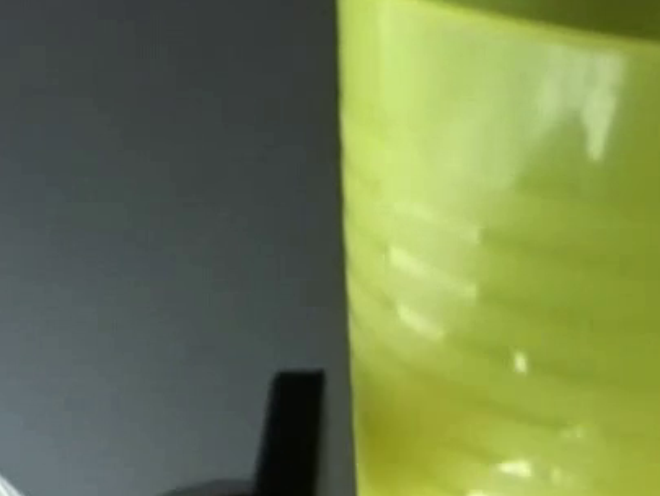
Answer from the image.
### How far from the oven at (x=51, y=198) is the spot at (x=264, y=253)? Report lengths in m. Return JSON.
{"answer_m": 0.037}

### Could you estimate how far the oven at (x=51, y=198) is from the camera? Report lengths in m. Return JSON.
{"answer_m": 0.202}

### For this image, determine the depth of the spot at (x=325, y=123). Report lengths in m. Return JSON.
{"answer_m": 0.192}

